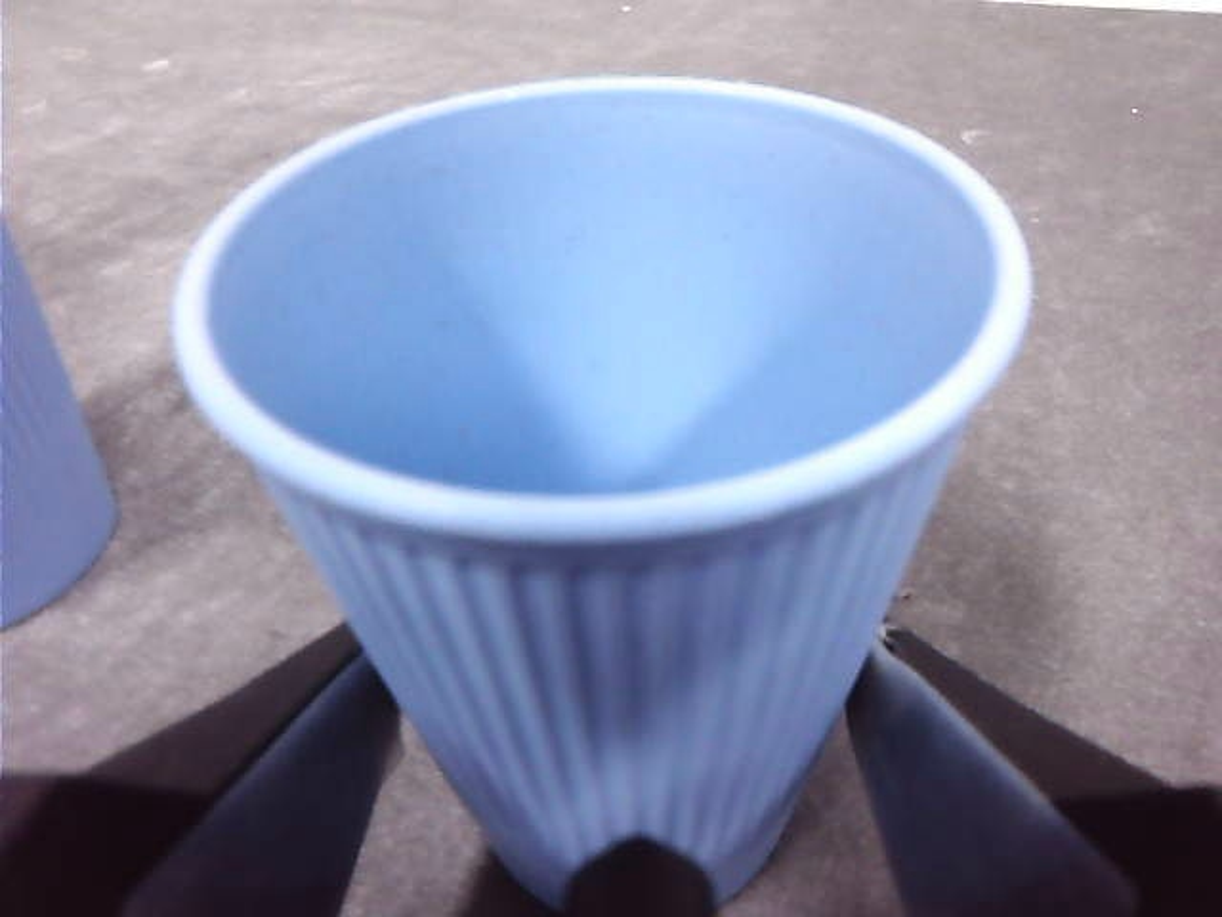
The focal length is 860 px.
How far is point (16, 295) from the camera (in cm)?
16.4
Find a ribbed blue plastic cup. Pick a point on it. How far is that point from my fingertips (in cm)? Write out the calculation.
Where the fingertips would meet: pixel (625, 621), depth ≈ 13.4 cm
Ribbed blue plastic cup: pixel (613, 533), depth ≈ 6.0 cm
Ahead = object depth − fingertip depth = 6.0 − 13.4 = -7.4 cm
Right of the fingertips ≈ -0.1 cm
Down from the fingertips ≈ -2.0 cm
Straight-line distance = √(ahead² + right² + down²) = √((-7.4)² + (-0.1)² + (-2.0)²) = 7.7 cm
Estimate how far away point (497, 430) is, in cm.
13.2
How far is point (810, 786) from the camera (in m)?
0.151
